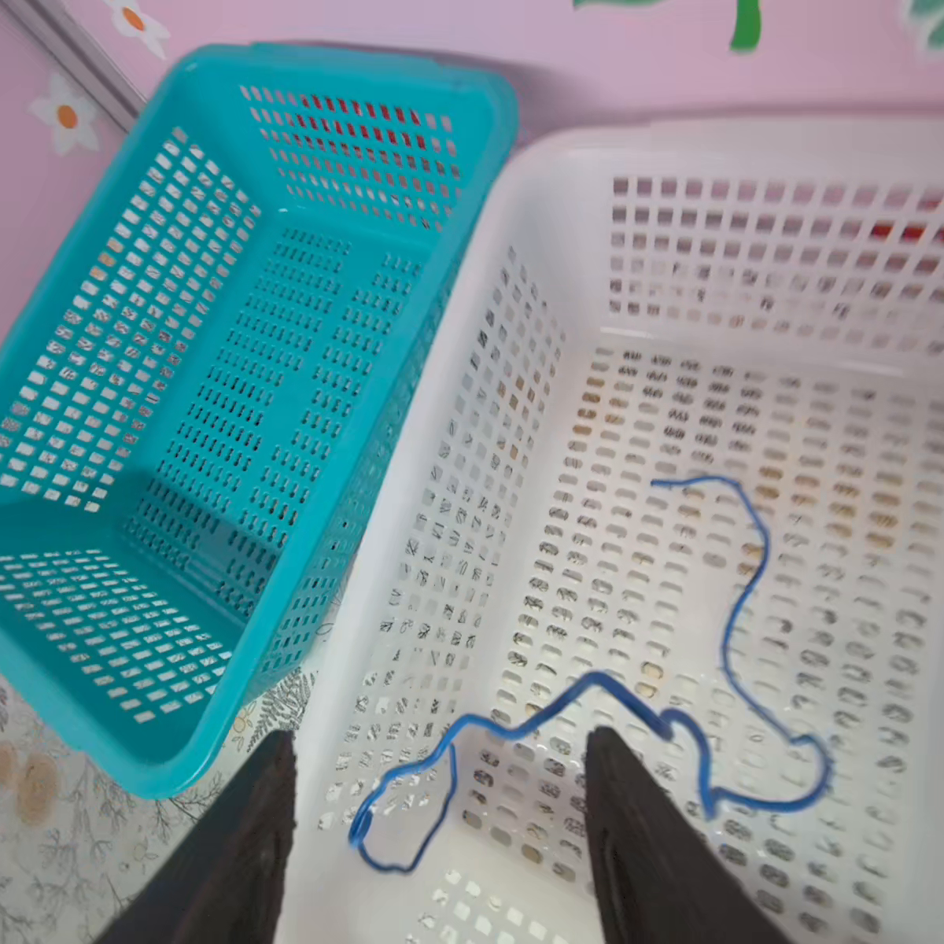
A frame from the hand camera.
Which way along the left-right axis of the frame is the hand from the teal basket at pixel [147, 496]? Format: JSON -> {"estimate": "right"}
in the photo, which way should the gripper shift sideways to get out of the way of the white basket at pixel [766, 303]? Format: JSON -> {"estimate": "left"}
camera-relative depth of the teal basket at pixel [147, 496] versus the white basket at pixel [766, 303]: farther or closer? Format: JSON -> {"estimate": "farther"}
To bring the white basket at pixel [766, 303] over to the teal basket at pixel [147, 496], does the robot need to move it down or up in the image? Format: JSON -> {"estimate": "down"}
